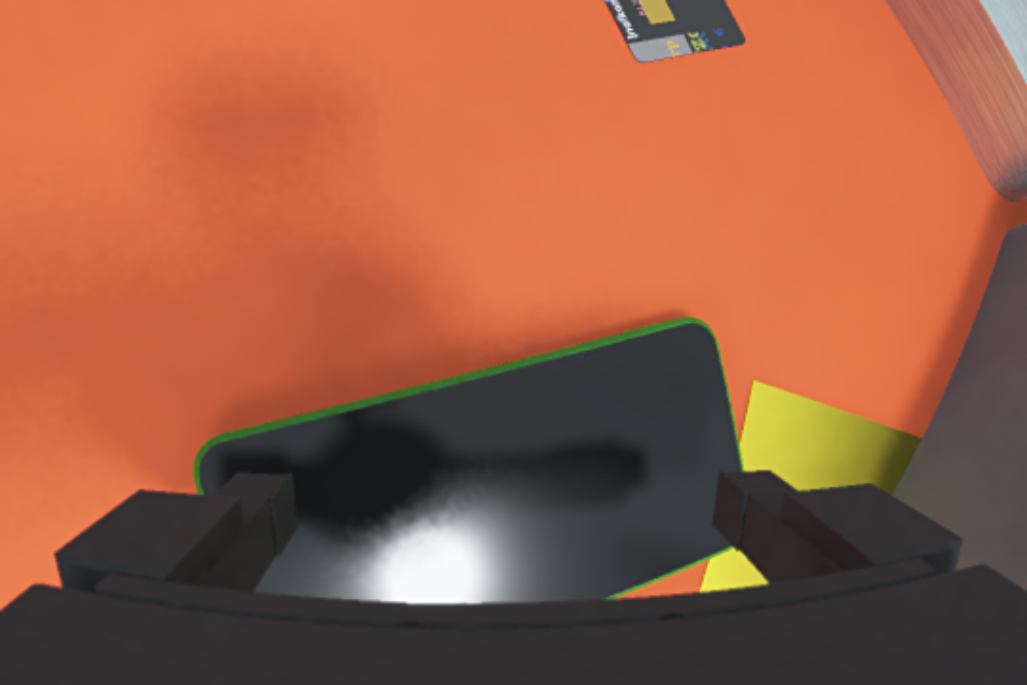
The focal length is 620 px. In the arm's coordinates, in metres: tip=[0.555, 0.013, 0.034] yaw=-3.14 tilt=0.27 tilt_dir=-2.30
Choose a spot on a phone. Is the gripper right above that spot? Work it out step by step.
Phone: at (504, 476)
Spot straight below the gripper: (490, 490)
Offset right in the image ~ 0.004 m
Offset up in the image ~ 0.004 m
Image right, in the arm's axes = (cos(yaw), sin(yaw)) = (cos(-3.14), sin(-3.14)) = (-1.000, -0.002)
Image up, in the arm's axes = (-sin(yaw), cos(yaw)) = (0.002, -1.000)
Move = offset right * image right + offset up * image up = 0.004 * (-1.000, -0.002) + 0.004 * (0.002, -1.000) = (-0.004, -0.004) m
New position = tip + move = (0.555, 0.013) + (-0.004, -0.004) = (0.551, 0.009) m
Length of the move = sqrt((-0.004)**2 + (-0.004)**2) = 0.006 m
Lined up (within 0.02 m)? 0.006 < 0.02, so yes
